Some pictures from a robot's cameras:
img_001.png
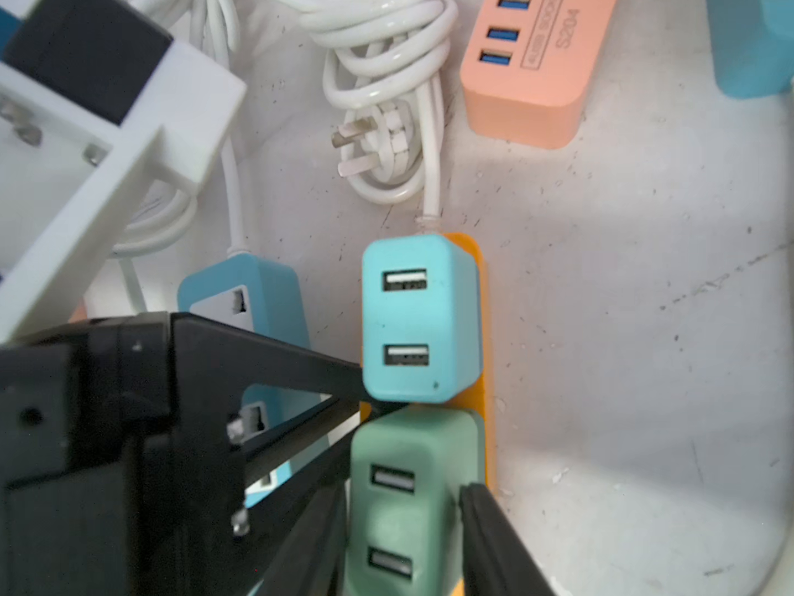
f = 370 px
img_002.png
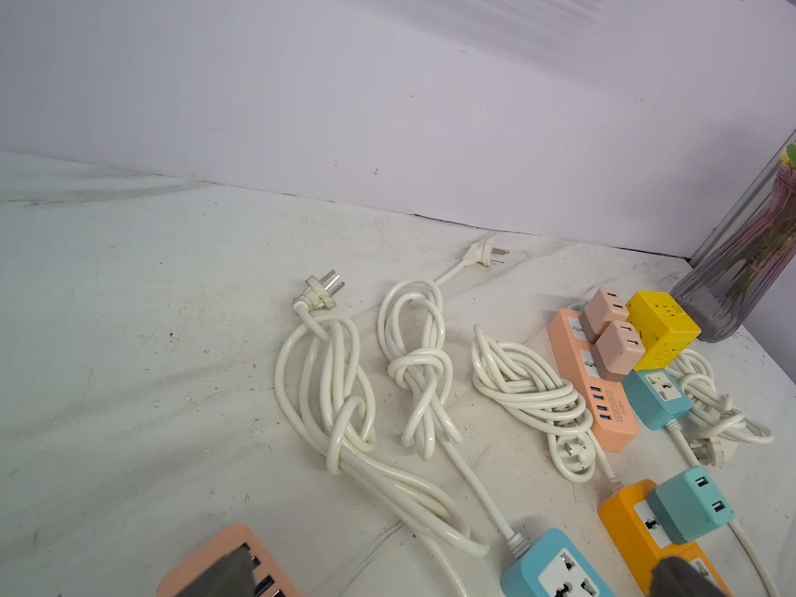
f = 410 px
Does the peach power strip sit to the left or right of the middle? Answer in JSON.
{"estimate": "right"}

